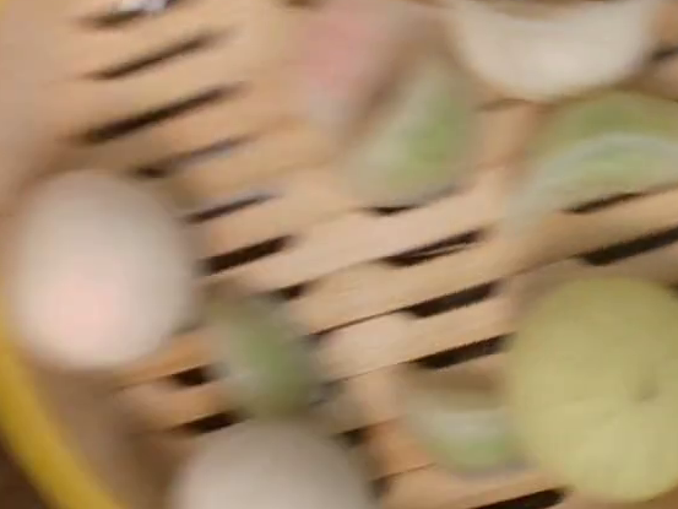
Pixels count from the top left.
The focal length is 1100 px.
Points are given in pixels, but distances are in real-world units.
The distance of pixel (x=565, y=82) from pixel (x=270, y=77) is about 72mm.
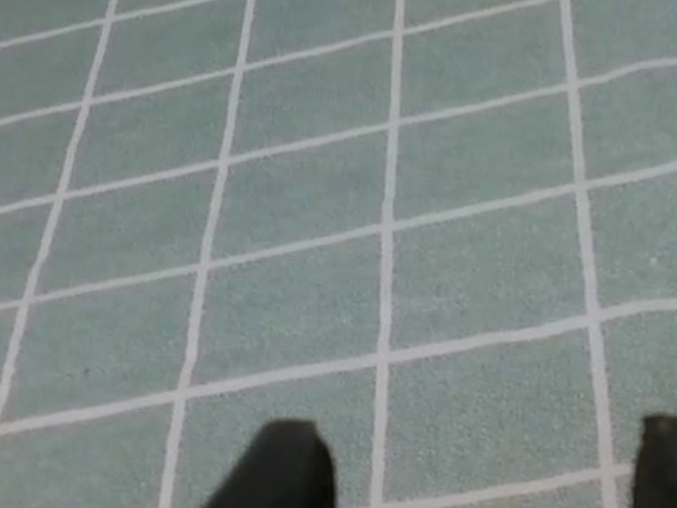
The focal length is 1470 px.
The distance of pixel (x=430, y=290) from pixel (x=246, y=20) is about 133mm.
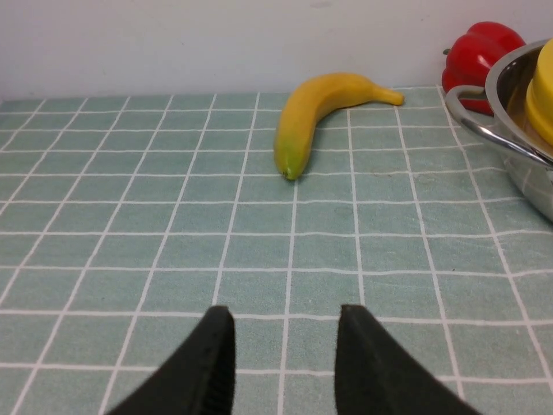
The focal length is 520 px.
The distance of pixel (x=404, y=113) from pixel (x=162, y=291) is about 296mm.
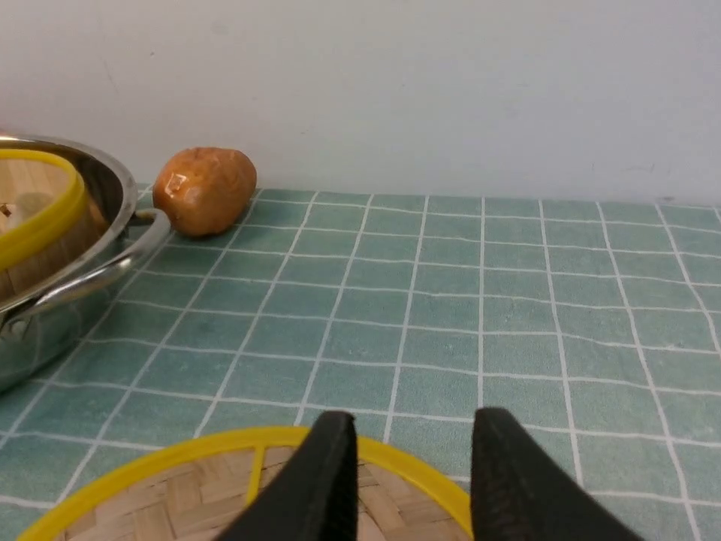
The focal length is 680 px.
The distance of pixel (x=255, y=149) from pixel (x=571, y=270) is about 272mm.
